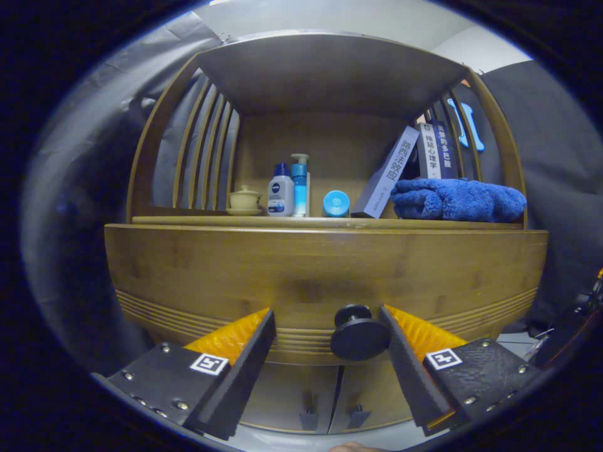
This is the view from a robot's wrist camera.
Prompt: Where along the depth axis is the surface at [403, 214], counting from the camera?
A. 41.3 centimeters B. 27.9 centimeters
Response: B.

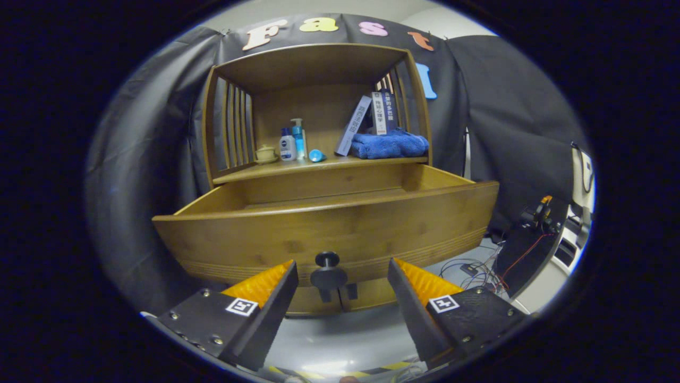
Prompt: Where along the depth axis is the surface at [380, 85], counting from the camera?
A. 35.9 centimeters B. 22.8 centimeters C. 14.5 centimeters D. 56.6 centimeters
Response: D.

